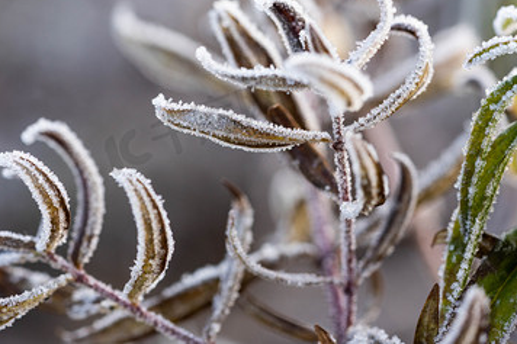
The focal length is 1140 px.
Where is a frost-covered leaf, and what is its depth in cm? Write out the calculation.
Position in the image: (231, 127)
Edges: (156, 111), (328, 140)
Size in pixels = √((328 - 156)² + (140 - 111)²) = 174 px
Real size ≈ 3.0 cm
Depth = focal length × real size / size in pixels = 1140 × 3.0 / 174 = 19.7 cm
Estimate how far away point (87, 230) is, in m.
0.217
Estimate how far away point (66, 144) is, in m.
0.212
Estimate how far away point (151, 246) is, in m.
0.202
